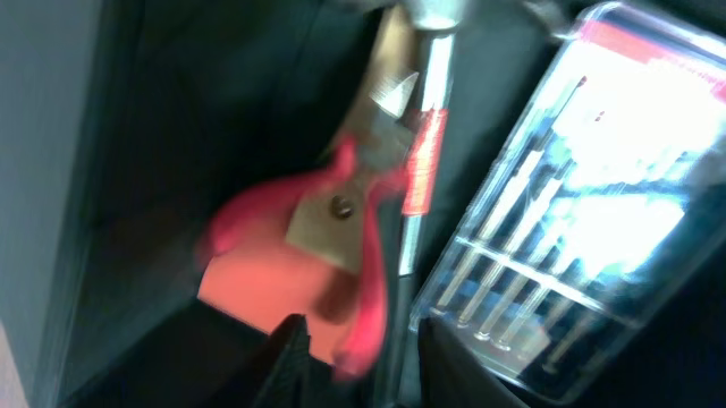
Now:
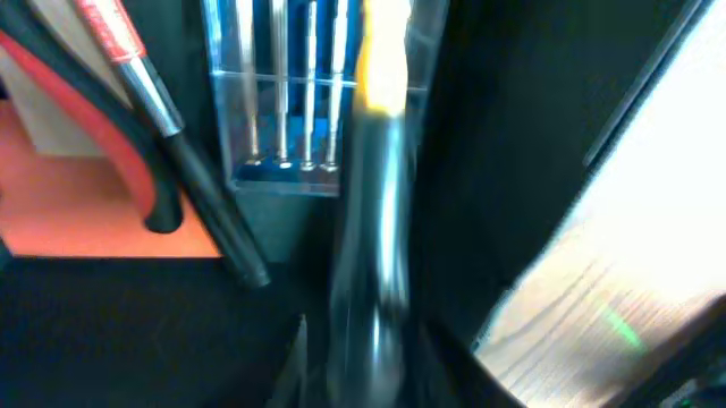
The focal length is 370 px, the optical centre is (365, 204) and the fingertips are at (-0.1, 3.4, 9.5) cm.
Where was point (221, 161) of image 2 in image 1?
[414, 300]
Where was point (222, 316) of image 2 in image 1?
out of view
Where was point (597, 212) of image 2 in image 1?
out of view
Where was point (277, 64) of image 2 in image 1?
[504, 246]
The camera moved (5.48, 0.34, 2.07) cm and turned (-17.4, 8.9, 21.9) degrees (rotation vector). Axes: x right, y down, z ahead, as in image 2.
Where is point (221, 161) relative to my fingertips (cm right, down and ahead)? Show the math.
Same point in image 1: (414, 300)
Lens distortion: small
Corrected for the turn = (414, 300) rotated by (17.4, -8.9, -21.9) degrees = (367, 174)
Disparity in x = 367 - 221 = 146 px
Pixels from centre = 367 - 365 = 2 px
Depth = (focal length * move right - pixels from centre * move ahead) / disparity = (370 * 5.48 - 2 * 2.07) / 146 = (2027.6 - 4.14) / 146 = 2023.46 / 146 = 13.9 cm
Right of the camera = (x - centre x) * depth / focal length = (221 - 365) * 13.9 / 370 = -5.4 cm
Down from the camera = (y - centre y) * depth / focal length = (161 - 204) * 13.9 / 370 = -1.6 cm
From the fingertips = (right, down, depth) - fingertips = (-5.4, -1.6, 13.9) - (-0.1, 3.4, 9.5) = (-5.3, -5.0, 4.4) cm
Would the fingertips close on that exact spot? no
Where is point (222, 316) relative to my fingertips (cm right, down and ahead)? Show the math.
Same point in image 1: out of view, so can't triangulate
Depth: about 15.4 cm
Right of the camera = (x - centre x) * depth / focal length = (222 - 365) * 15.4 / 370 = -6.0 cm
Down from the camera = (y - centre y) * depth / focal length = (316 - 204) * 15.4 / 370 = 4.7 cm
From the fingertips = (right, down, depth) - fingertips = (-6.0, 4.7, 15.4) - (-0.1, 3.4, 9.5) = (-5.9, 1.3, 5.9) cm
Would the fingertips close on that exact spot? no
